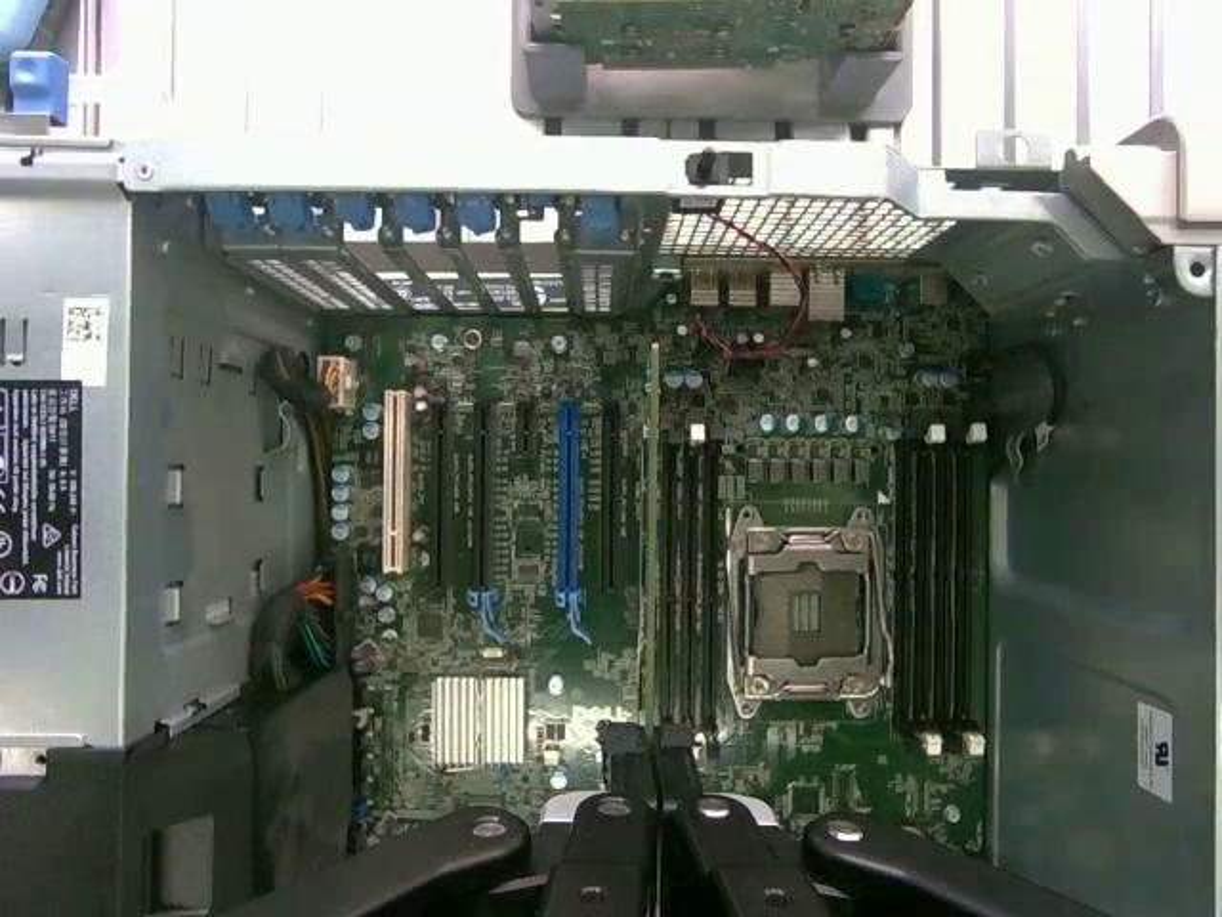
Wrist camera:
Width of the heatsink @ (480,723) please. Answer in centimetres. approx. 4.5 cm
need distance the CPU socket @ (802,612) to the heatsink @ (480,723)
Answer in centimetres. approx. 16.4 cm
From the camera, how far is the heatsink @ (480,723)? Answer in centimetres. approx. 36.0 cm
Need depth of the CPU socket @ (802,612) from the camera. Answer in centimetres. approx. 36.4 cm
